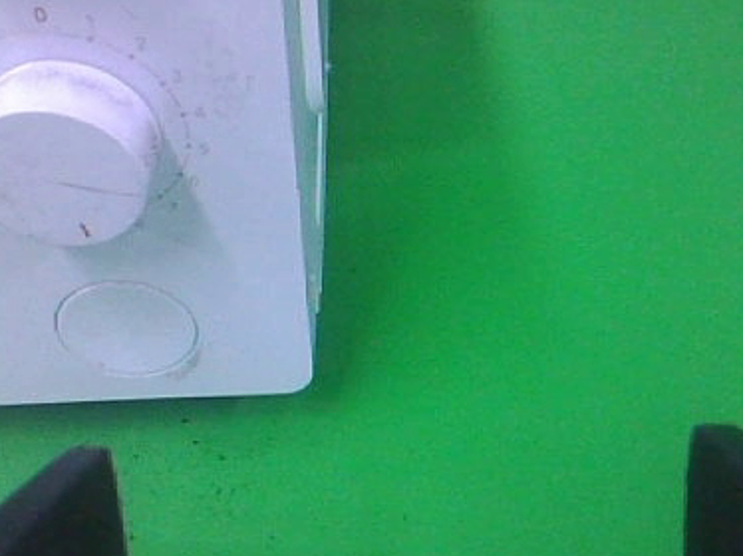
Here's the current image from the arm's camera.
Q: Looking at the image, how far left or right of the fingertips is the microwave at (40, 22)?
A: Just about 0.066 m left.
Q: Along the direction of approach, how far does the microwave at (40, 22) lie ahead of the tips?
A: The microwave at (40, 22): 0.100 m.
